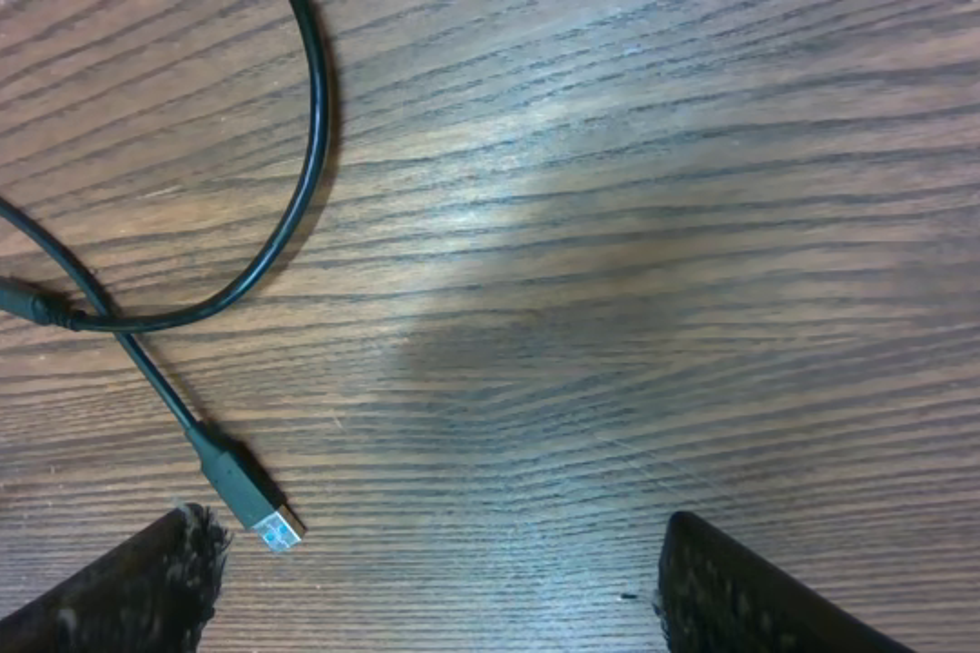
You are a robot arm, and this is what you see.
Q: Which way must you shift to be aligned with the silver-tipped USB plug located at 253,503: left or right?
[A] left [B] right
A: [A] left
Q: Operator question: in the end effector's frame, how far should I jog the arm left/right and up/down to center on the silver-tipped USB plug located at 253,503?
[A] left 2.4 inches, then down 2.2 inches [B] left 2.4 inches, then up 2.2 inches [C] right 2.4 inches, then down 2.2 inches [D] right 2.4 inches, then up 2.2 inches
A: [A] left 2.4 inches, then down 2.2 inches
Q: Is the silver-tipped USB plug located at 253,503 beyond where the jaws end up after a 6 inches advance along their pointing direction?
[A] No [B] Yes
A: [A] No
